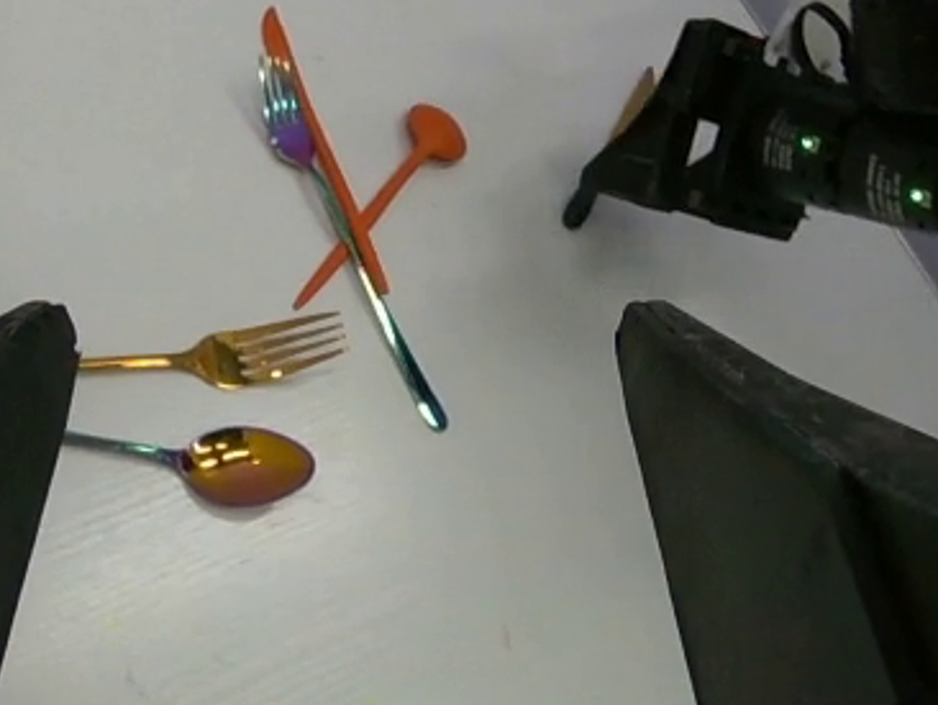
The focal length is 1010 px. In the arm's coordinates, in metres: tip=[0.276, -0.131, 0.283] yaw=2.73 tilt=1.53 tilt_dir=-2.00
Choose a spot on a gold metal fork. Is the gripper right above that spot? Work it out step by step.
Gold metal fork: at (211, 352)
Going straight down, the gripper lands at: (9, 670)
Offset right in the picture ≈ 0.057 m
Offset up in the picture ≈ 0.136 m
Picture right, in the arm's axes = (cos(yaw), sin(yaw)) = (cos(2.73), sin(2.73)) = (-0.916, 0.400)
Picture up, in the arm's axes = (-sin(yaw), cos(yaw)) = (-0.400, -0.916)
Move = offset right × picture right + offset up × picture up = 0.057 × (-0.916, 0.400) + 0.136 × (-0.400, -0.916) = (-0.107, -0.102) m
Goal = tip + move = (0.276, -0.131) + (-0.107, -0.102) = (0.169, -0.233) m
Distance to move = √((-0.107)² + (-0.102)²) = 0.148 m
Lined up (within 0.02 m)? 0.148 ≥ 0.02, so no
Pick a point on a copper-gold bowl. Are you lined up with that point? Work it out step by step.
Copper-gold bowl: at (219, 465)
Going straight down, the gripper lands at: (9, 670)
Offset right in the picture ≈ 0.064 m
Offset up in the picture ≈ 0.081 m
Picture right, in the arm's axes = (cos(yaw), sin(yaw)) = (cos(2.73), sin(2.73)) = (-0.916, 0.400)
Picture up, in the arm's axes = (-sin(yaw), cos(yaw)) = (-0.400, -0.916)
Move = offset right × picture right + offset up × picture up = 0.064 × (-0.916, 0.400) + 0.081 × (-0.400, -0.916) = (-0.091, -0.049) m
Goal = tip + move = (0.276, -0.131) + (-0.091, -0.049) = (0.185, -0.180) m
Distance to move = √((-0.091)² + (-0.049)²) = 0.103 m
Lined up (within 0.02 m)? 0.103 ≥ 0.02, so no
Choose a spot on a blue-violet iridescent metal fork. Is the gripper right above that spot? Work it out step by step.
Blue-violet iridescent metal fork: at (357, 262)
Going straight down, the gripper lands at: (9, 670)
Offset right in the picture ≈ 0.127 m
Offset up in the picture ≈ 0.203 m
Picture right, in the arm's axes = (cos(yaw), sin(yaw)) = (cos(2.73), sin(2.73)) = (-0.916, 0.400)
Picture up, in the arm's axes = (-sin(yaw), cos(yaw)) = (-0.400, -0.916)
Move = offset right × picture right + offset up × picture up = 0.127 × (-0.916, 0.400) + 0.203 × (-0.400, -0.916) = (-0.198, -0.135) m
Goal = tip + move = (0.276, -0.131) + (-0.198, -0.135) = (0.078, -0.266) m
Distance to move = √((-0.198)² + (-0.135)²) = 0.240 m
Lined up (within 0.02 m)? 0.240 ≥ 0.02, so no
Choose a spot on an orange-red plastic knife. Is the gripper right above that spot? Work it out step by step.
Orange-red plastic knife: at (326, 160)
Going straight down, the gripper lands at: (9, 670)
Offset right in the picture ≈ 0.107 m
Offset up in the picture ≈ 0.258 m
Picture right, in the arm's axes = (cos(yaw), sin(yaw)) = (cos(2.73), sin(2.73)) = (-0.916, 0.400)
Picture up, in the arm's axes = (-sin(yaw), cos(yaw)) = (-0.400, -0.916)
Move = offset right × picture right + offset up × picture up = 0.107 × (-0.916, 0.400) + 0.258 × (-0.400, -0.916) = (-0.201, -0.194) m
Goal = tip + move = (0.276, -0.131) + (-0.201, -0.194) = (0.075, -0.325) m
Distance to move = √((-0.201)² + (-0.194)²) = 0.279 m
Lined up (within 0.02 m)? 0.279 ≥ 0.02, so no
